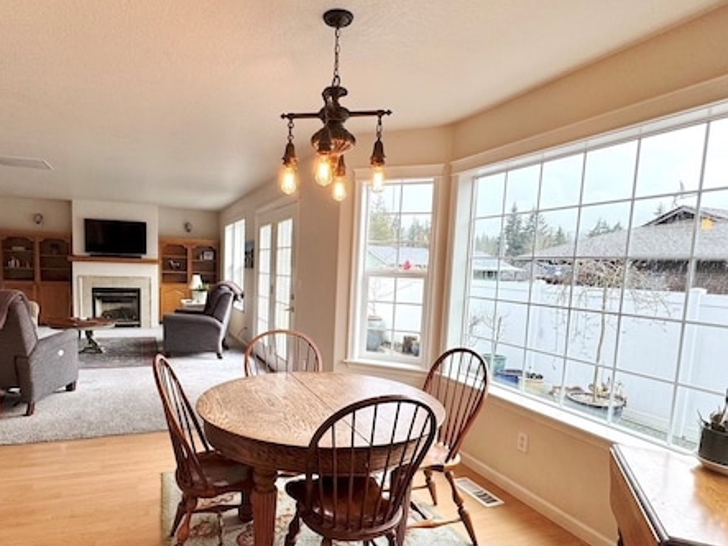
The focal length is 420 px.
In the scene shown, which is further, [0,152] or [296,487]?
[0,152]

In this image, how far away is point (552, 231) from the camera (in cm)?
272

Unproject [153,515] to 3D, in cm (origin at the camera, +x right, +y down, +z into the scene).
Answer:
(-115, 132, 209)

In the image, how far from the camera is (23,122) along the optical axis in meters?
3.13

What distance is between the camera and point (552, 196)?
108 inches

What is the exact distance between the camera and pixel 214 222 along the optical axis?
890 cm

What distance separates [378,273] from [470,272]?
2.35ft

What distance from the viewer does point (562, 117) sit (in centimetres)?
259

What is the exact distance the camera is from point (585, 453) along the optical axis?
2.31m

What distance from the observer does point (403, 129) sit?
135 inches

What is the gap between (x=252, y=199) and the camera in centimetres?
626

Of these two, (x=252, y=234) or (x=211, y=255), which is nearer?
(x=252, y=234)

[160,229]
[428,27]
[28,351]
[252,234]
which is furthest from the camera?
[160,229]

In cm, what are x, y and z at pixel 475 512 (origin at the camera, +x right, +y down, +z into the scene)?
(61, 137, 245)

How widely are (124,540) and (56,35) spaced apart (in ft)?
8.13

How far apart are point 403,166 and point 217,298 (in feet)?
11.4

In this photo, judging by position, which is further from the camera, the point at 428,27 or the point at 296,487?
the point at 428,27

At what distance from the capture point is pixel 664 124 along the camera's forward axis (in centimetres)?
221

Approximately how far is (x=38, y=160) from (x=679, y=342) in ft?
18.9

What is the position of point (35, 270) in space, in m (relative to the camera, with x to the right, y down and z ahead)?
(-6.20, -0.05, 7.19)

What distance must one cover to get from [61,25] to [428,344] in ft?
9.66

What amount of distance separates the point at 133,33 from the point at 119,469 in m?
2.53

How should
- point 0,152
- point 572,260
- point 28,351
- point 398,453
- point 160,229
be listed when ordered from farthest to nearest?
point 160,229 > point 0,152 > point 28,351 > point 572,260 > point 398,453
